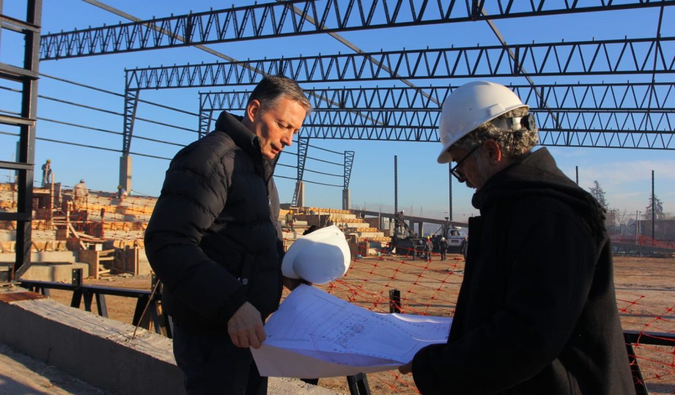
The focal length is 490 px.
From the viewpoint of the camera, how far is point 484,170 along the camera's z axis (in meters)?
1.44

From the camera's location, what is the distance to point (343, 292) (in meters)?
12.2

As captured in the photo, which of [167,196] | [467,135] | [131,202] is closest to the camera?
[467,135]

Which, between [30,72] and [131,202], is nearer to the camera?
[30,72]

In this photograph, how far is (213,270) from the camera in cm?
169

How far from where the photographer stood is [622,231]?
248ft

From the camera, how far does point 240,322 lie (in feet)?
5.48

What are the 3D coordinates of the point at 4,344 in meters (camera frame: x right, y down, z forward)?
(-3.11, 1.37, 4.60)

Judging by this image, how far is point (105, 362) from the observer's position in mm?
3617

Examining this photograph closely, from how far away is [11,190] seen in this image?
54.9 feet

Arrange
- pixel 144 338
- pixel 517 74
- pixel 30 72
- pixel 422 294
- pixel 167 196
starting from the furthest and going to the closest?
pixel 517 74 > pixel 422 294 > pixel 30 72 > pixel 144 338 > pixel 167 196

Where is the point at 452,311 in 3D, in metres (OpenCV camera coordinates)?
(2.23, 2.22, 9.58)

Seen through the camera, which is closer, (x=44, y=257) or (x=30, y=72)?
(x=30, y=72)

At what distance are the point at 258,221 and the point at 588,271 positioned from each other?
1.26 meters

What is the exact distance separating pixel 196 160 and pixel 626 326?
9.39 metres

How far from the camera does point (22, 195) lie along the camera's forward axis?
5.21 m

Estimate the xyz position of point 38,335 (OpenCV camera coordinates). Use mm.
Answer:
(-2543, 1177, 4195)

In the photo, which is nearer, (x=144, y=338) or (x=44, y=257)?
(x=144, y=338)

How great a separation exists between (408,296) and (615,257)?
24.1 metres

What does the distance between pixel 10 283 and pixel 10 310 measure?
68 centimetres

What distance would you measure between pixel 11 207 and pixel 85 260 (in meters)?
3.26

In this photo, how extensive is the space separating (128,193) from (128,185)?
410 mm

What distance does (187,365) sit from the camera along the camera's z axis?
1.96 meters
